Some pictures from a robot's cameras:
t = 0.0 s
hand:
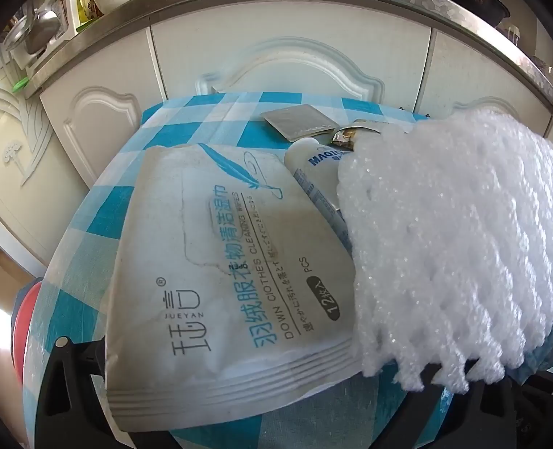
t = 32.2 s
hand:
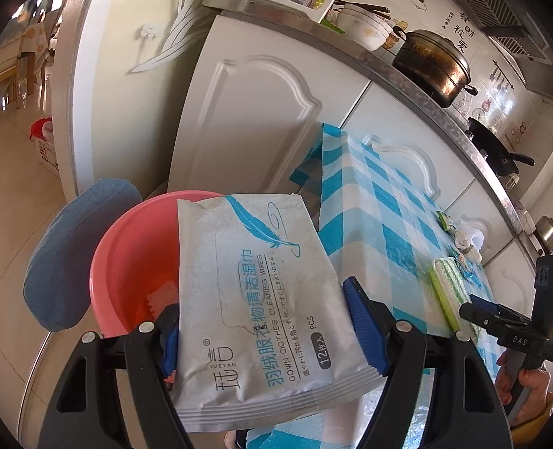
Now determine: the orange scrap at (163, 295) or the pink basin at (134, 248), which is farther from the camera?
The more distant is the orange scrap.
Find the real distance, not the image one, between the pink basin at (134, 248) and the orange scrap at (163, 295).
I get 0.131 meters.
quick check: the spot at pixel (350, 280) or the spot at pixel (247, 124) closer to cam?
The spot at pixel (350, 280) is closest.
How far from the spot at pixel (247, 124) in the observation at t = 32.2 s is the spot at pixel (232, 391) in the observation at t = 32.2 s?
Just about 0.558 meters.
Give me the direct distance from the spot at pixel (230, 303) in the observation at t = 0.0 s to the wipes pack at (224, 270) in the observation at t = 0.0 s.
About 0.014 meters, straight-line.
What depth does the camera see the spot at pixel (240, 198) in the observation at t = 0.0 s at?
Around 0.115 meters.
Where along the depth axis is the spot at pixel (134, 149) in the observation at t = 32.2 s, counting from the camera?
0.532 meters or so.
